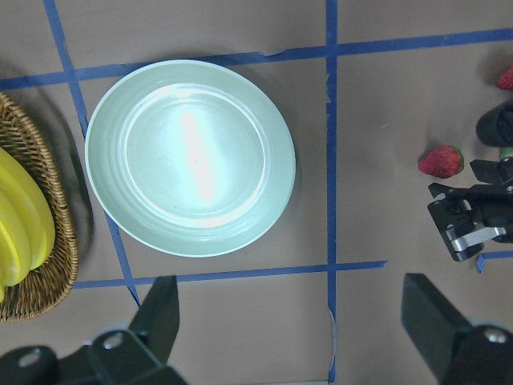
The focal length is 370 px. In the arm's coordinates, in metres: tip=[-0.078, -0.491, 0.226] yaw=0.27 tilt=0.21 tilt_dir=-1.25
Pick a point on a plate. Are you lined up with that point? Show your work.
Plate: pixel (191, 160)
Where the gripper would land: (276, 142)
Offset right in the picture ~ -0.084 m
Offset up in the picture ~ -0.018 m
Picture right, in the arm's axes = (cos(yaw), sin(yaw)) = (cos(0.27), sin(0.27)) = (0.964, 0.267)
Picture up, in the arm's axes = (-sin(yaw), cos(yaw)) = (-0.267, 0.964)
Move = offset right * picture right + offset up * picture up = -0.084 * (0.964, 0.267) + (-0.018) * (-0.267, 0.964) = (-0.076, -0.040) m
Goal = tip + move = (-0.078, -0.491) + (-0.076, -0.040) = (-0.154, -0.531) m
Length of the move = sqrt((-0.076)**2 + (-0.040)**2) = 0.086 m
Lined up (within 0.02 m)? 0.086 >= 0.02, so no
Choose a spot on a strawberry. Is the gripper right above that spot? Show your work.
Strawberry: pixel (442, 164)
Where the gripper would land: (276, 142)
Offset right in the picture ~ 0.154 m
Offset up in the picture ~ -0.022 m
Picture right, in the arm's axes = (cos(yaw), sin(yaw)) = (cos(0.27), sin(0.27)) = (0.964, 0.267)
Picture up, in the arm's axes = (-sin(yaw), cos(yaw)) = (-0.267, 0.964)
Move = offset right * picture right + offset up * picture up = 0.154 * (0.964, 0.267) + (-0.022) * (-0.267, 0.964) = (0.154, 0.020) m
Goal = tip + move = (-0.078, -0.491) + (0.154, 0.020) = (0.076, -0.471) m
Length of the move = sqrt(0.154**2 + 0.020**2) = 0.155 m
Lined up (within 0.02 m)? 0.155 >= 0.02, so no
